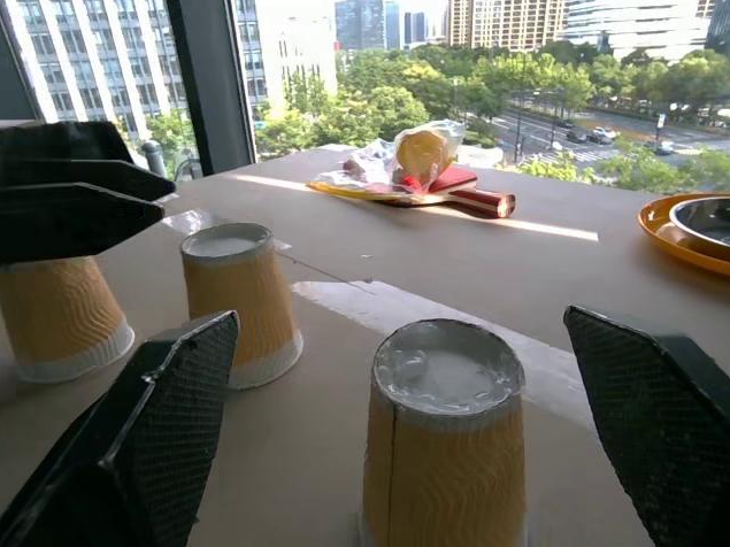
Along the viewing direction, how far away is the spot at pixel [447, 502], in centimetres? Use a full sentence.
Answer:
The spot at pixel [447, 502] is at a depth of 14.5 cm.
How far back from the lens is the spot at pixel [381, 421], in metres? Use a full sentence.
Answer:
The distance between the lens and the spot at pixel [381, 421] is 0.148 m.
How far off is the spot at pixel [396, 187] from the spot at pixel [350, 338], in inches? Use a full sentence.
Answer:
The 3D distance between the spot at pixel [350, 338] and the spot at pixel [396, 187] comes to 12.3 in.
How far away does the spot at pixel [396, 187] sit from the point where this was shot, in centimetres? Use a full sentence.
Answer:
The z-distance from the camera to the spot at pixel [396, 187] is 59.0 cm.
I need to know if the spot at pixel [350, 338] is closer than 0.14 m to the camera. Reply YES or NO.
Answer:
NO
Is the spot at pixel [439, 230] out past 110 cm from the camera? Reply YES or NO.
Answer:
NO
